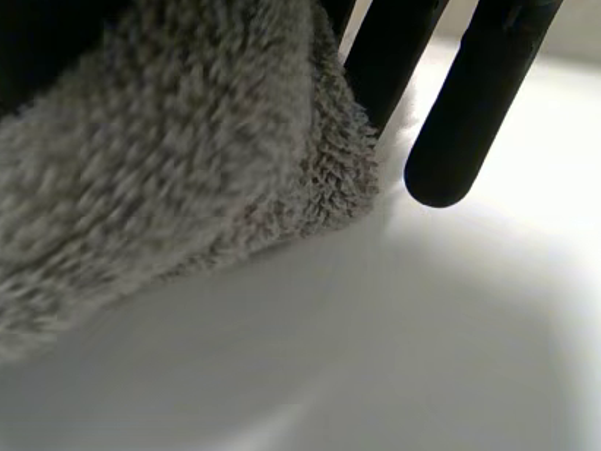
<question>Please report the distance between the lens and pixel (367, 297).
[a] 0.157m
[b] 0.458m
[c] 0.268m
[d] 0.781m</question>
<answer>a</answer>
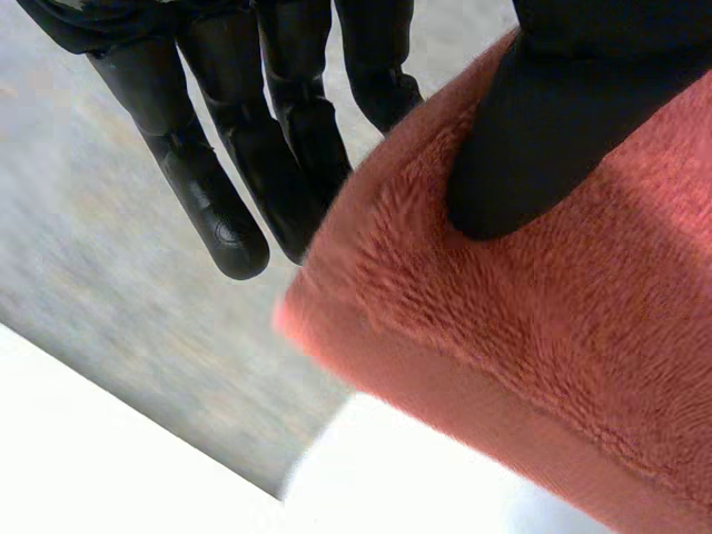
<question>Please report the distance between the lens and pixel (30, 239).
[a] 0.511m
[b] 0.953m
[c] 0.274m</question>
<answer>a</answer>
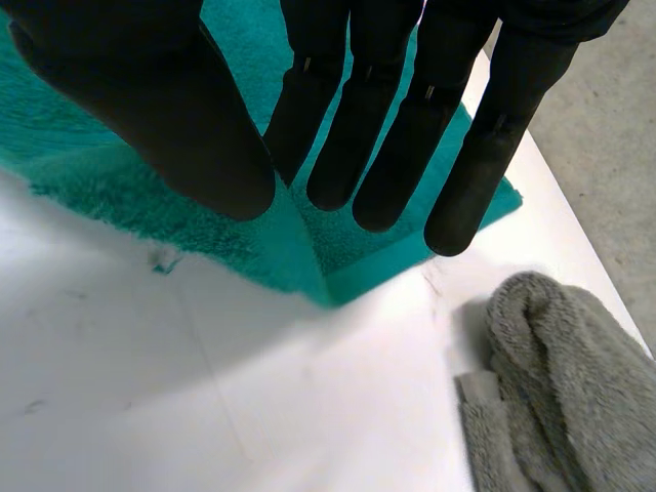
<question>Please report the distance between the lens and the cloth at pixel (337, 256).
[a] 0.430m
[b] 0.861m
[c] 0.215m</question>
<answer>c</answer>
